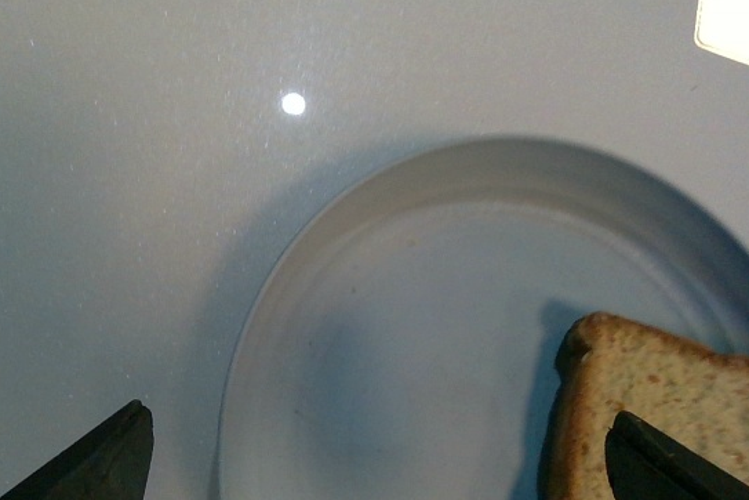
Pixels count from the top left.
Is the plate seen at [368, 329] beyond where the jaws end up after a 4 cm advance along their pointing direction?
Answer:
Yep
How far should the end effector advance along its axis to be level with the bread seen at [658, 383]?
Answer:
5.8 cm
Identify whether the bread seen at [658, 383] is left or right of the gripper in the image.
Answer:
Right
